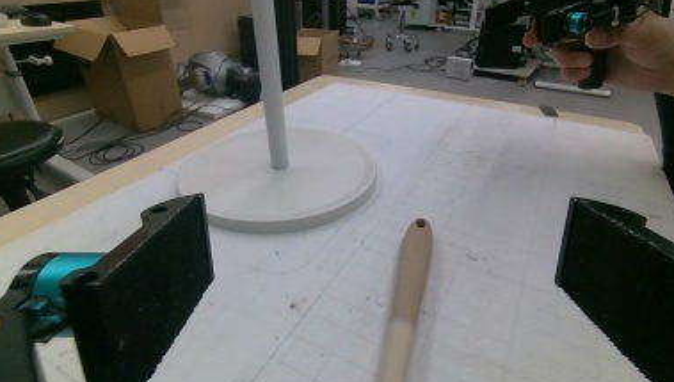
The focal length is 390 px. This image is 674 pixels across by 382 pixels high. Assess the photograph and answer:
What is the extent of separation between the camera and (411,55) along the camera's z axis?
3.661 metres

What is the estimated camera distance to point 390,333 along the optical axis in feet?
0.788

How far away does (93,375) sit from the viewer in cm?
5.9

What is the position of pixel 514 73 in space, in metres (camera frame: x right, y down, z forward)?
(1.396, -0.921, 2.980)

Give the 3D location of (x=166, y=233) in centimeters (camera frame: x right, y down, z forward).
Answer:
(-3.3, 0.8, 7.5)

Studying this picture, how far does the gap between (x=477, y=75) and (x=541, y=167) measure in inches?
116.45

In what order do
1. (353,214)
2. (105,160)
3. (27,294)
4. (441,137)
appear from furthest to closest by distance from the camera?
1. (105,160)
2. (441,137)
3. (353,214)
4. (27,294)

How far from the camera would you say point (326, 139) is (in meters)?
0.475

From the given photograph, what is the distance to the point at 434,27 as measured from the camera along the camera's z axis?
14.358 ft

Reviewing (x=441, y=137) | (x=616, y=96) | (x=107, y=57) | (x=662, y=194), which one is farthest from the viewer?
(x=616, y=96)

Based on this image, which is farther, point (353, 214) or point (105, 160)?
point (105, 160)

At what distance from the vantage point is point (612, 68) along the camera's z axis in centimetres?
38.0

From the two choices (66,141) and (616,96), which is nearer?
(66,141)

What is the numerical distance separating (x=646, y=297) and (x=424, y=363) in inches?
6.86

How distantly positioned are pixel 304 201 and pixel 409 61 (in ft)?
11.151

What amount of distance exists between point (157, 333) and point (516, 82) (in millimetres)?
3368

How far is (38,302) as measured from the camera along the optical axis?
0.212ft

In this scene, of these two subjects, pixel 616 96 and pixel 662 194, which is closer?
pixel 662 194

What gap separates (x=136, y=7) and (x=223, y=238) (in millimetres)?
2276

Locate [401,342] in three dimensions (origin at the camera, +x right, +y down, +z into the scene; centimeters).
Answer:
(3.9, 9.2, 23.4)

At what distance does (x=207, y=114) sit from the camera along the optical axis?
2264mm

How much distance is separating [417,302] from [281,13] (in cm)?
133.8

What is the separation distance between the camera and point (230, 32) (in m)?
2.954
